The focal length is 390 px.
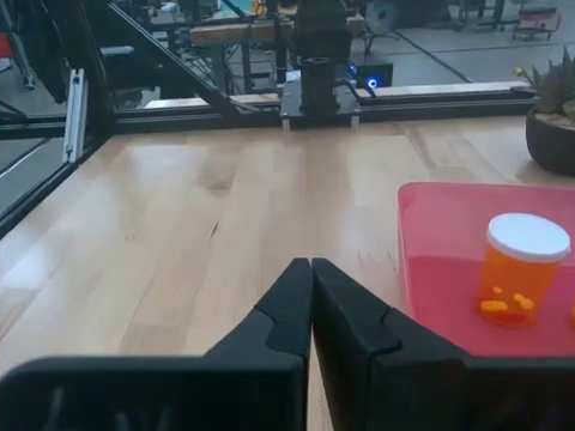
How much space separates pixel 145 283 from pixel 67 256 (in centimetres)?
9.6

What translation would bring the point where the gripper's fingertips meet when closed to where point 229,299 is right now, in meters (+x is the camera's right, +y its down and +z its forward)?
(-0.053, 0.048, 0.193)

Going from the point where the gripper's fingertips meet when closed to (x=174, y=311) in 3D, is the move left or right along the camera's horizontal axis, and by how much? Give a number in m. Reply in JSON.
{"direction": "left", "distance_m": 0.094}

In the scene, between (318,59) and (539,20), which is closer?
(318,59)

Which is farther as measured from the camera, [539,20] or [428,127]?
[539,20]

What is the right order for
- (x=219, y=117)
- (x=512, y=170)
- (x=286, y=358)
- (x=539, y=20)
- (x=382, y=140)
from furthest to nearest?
(x=539, y=20) → (x=219, y=117) → (x=382, y=140) → (x=512, y=170) → (x=286, y=358)

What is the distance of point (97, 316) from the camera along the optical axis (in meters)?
0.292

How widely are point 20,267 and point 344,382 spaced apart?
374 millimetres

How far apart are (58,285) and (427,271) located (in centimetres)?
31.1

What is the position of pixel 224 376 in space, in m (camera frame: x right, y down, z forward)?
(-0.005, 0.014, 0.033)

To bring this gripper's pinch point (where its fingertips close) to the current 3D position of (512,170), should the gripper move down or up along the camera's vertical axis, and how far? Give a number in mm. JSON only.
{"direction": "up", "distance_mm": 70}

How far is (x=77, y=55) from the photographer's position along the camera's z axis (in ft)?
1.820

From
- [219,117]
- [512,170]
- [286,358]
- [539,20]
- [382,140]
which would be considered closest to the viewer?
[286,358]

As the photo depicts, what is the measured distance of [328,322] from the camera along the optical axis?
82mm

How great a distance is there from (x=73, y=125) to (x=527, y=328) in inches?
22.96

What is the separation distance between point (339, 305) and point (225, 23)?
1.809m

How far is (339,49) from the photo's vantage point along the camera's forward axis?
576 mm

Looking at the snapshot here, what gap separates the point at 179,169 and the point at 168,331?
0.883 feet

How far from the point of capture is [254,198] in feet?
1.412

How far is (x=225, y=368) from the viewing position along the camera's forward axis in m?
0.033

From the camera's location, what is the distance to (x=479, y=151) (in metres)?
0.499

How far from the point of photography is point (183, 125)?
24.00 inches

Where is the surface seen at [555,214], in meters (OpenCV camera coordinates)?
(0.204, 0.000, 0.297)

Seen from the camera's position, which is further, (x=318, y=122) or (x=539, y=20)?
(x=539, y=20)

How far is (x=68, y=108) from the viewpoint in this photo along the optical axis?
54.7 cm

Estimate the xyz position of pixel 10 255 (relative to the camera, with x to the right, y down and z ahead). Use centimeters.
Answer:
(-26.9, 3.9, 36.2)

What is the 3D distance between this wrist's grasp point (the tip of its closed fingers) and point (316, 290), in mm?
23
